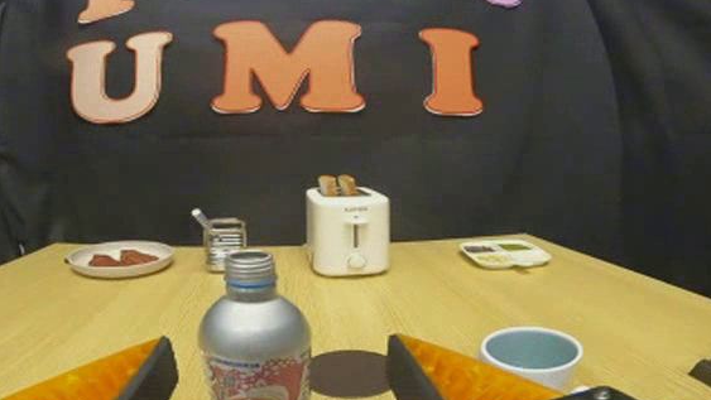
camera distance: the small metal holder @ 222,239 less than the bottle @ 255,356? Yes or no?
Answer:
No
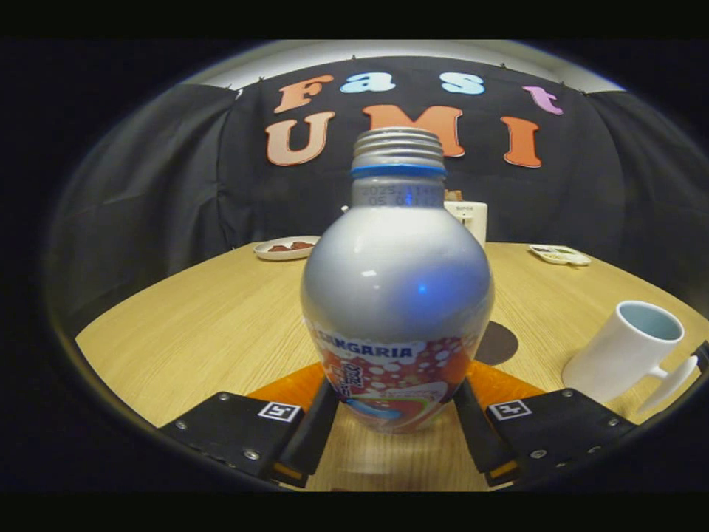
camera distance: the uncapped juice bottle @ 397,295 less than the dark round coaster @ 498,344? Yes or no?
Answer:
Yes
